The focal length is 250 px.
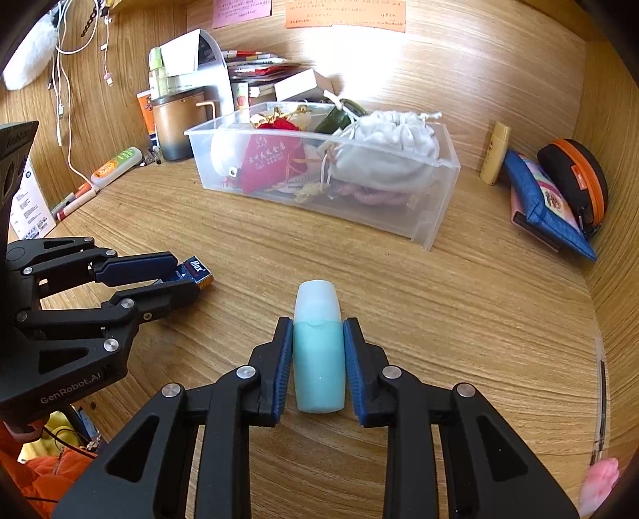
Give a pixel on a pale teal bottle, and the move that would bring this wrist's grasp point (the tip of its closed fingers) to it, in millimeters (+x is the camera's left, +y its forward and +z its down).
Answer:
(318, 351), offset (0, -23, 2)

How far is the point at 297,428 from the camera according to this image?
0.100 m

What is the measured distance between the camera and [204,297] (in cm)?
15.4

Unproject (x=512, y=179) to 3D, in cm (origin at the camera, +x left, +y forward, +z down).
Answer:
(-26.2, 23.4, -11.4)

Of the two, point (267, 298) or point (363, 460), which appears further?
point (267, 298)

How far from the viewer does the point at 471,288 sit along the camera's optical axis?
0.161 metres

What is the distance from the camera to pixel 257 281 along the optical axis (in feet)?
0.541

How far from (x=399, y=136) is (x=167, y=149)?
35.1 centimetres

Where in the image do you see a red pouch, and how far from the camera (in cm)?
(269, 161), 19.8 cm

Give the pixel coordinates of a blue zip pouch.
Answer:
[547, 199]

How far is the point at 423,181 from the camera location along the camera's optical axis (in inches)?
6.06

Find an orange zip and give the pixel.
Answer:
[575,175]

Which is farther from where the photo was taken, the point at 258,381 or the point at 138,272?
the point at 138,272

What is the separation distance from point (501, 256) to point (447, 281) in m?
0.084

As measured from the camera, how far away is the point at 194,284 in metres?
0.132

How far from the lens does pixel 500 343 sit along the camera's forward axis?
0.417ft

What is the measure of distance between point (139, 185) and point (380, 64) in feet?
1.362

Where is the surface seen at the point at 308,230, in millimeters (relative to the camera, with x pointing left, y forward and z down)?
(6, 203, -28)

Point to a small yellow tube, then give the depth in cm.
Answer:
(495, 158), 26.5 cm

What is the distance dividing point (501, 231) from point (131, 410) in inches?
14.06

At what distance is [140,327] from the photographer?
0.133 metres

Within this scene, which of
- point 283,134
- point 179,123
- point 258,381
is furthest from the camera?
point 179,123

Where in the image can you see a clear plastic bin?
(431, 208)
